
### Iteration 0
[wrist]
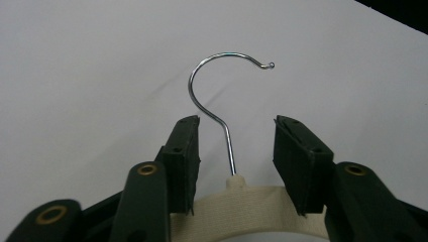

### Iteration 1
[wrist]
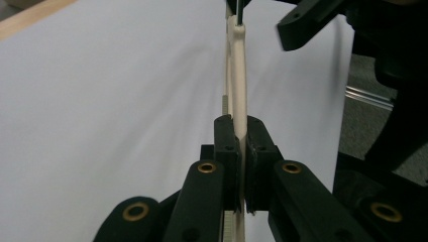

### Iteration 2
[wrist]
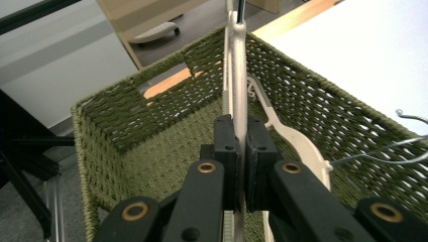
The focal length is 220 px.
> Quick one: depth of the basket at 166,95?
34.8 centimetres
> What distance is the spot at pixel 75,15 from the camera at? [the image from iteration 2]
107.9 centimetres
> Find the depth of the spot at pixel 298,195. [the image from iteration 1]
6.1 centimetres
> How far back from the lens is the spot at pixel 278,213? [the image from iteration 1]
7.3 centimetres
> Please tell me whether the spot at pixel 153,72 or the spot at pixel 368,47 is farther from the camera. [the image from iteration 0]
the spot at pixel 368,47
